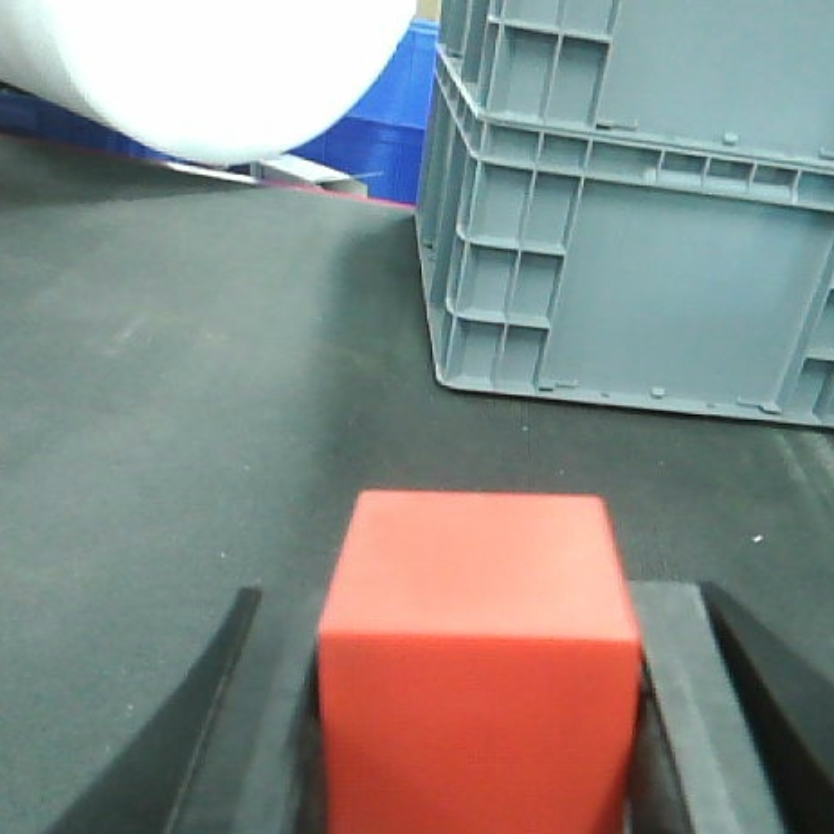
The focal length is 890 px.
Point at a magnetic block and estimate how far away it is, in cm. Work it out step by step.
Location: (476, 667)
Edge pixels: (317, 677), (640, 677)
Size in pixels = 640 - 317 = 323 px
True size ~ 3.3 cm
Distance = focal length * true size / size in pixels = 890 * 3.3 / 323 = 9.1 cm
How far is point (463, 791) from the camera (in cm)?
9.5
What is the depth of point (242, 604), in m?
0.104
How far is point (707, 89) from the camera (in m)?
0.680
